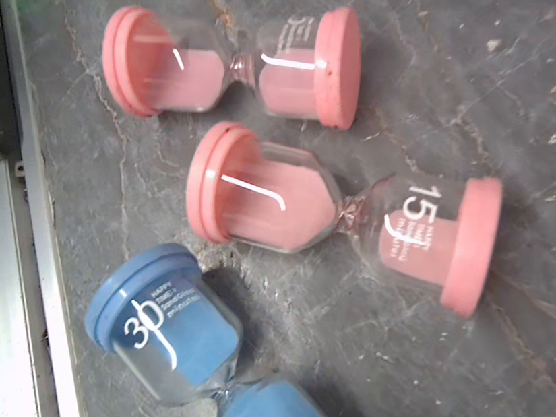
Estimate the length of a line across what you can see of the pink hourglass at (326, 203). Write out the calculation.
Real size ≈ 10.1 cm
Endpoints: (191, 165), (492, 251)
Apparent size = √((492 - 191)² + (251 - 165)²) = 313 px
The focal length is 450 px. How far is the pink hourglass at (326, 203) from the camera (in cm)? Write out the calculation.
Depth = focal length × real size / apparent size = 450 × 10.1 / 313 = 14.5 cm
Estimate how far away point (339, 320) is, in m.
0.17
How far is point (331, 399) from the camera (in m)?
0.17
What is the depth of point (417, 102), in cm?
19.4
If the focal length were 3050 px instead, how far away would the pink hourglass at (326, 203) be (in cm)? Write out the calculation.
Depth = focal length × real size / apparent size = 3050 × 10.1 / 313 = 98.4 cm
